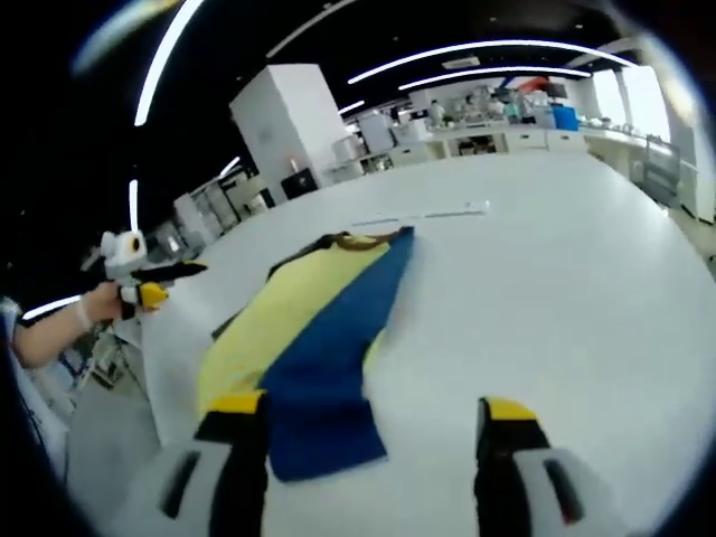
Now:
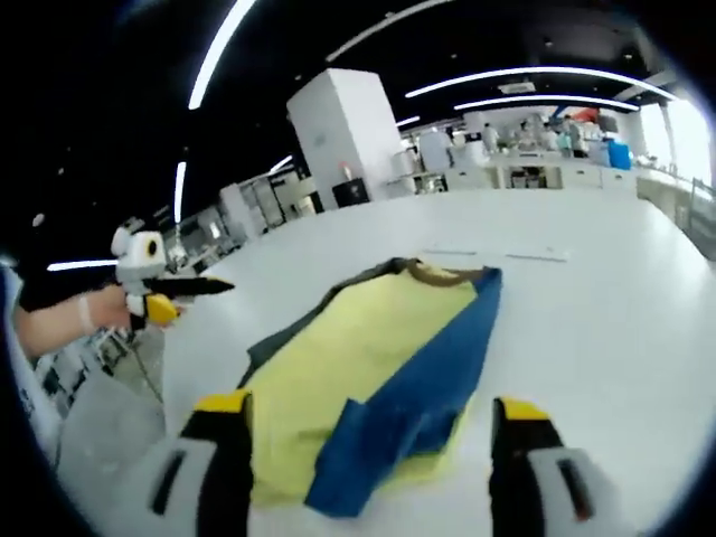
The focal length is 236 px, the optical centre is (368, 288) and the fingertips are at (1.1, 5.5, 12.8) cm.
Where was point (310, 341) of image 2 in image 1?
[250, 315]
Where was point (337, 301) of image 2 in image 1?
[273, 278]
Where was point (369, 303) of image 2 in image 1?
[299, 275]
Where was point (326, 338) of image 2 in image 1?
[264, 308]
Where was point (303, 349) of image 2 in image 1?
[244, 323]
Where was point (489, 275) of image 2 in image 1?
[402, 233]
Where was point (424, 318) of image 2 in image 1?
[342, 278]
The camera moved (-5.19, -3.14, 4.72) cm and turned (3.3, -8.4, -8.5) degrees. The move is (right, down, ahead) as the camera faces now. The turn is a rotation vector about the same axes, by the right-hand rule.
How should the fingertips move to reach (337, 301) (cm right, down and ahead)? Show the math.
Same point in image 1: (273, 278)
Lens distortion: too large to triangulate
Estimated depth ≈ 32.8 cm
Right of the camera = (x − centre x) × depth / focal length = (337 − 368) × 32.8 / 236 = -4.3 cm
Down from the camera = (y − centre y) × depth / focal length = (301 − 288) × 32.8 / 236 = 1.8 cm
Offset = (right, down, depth) − fingertips = (-4.3, 1.8, 32.8) − (1.1, 5.5, 12.8) = (-5.4, -3.7, 20.0) cm
Between the fingers? no
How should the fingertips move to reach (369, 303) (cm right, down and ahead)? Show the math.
Same point in image 1: (299, 275)
Lens distortion: too large to triangulate
Estimated depth ≈ 32.0 cm
Right of the camera = (x − centre x) × depth / focal length = (369 − 368) × 32.0 / 236 = 0.1 cm
Down from the camera = (y − centre y) × depth / focal length = (303 − 288) × 32.0 / 236 = 2.0 cm
Offset = (right, down, depth) − fingertips = (0.1, 2.0, 32.0) − (1.1, 5.5, 12.8) = (-1.0, -3.5, 19.2) cm
Between the fingers? no
